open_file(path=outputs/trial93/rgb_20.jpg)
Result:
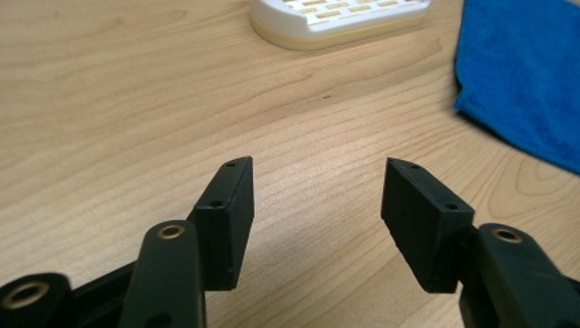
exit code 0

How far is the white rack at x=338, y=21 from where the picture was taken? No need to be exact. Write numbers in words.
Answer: twenty-one centimetres
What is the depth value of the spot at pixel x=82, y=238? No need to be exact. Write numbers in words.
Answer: twelve centimetres
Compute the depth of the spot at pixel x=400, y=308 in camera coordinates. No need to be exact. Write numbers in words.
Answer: twelve centimetres
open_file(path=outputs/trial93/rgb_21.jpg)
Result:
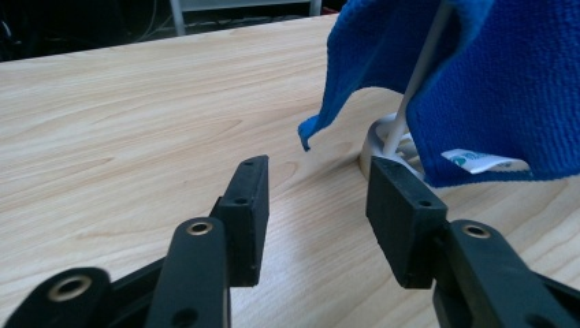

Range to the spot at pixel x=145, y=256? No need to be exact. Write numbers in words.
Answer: sixteen centimetres
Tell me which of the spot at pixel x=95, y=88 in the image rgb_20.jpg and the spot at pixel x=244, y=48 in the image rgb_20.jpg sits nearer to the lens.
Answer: the spot at pixel x=95, y=88 in the image rgb_20.jpg
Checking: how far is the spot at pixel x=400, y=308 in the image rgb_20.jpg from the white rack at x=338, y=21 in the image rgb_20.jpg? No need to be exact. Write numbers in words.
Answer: eighteen centimetres
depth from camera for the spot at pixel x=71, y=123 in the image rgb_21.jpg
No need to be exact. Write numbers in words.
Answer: twenty-three centimetres
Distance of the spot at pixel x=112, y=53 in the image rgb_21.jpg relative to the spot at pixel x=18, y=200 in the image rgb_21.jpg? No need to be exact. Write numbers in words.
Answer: nineteen centimetres
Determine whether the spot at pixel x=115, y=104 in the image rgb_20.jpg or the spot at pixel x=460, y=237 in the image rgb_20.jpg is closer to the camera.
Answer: the spot at pixel x=460, y=237 in the image rgb_20.jpg
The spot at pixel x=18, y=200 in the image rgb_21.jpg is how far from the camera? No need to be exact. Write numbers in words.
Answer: eighteen centimetres
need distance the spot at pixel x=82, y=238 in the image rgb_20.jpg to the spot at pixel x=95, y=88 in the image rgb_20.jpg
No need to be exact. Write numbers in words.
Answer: eight centimetres
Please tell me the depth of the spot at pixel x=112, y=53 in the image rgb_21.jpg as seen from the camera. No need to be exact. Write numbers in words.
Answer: thirty-one centimetres
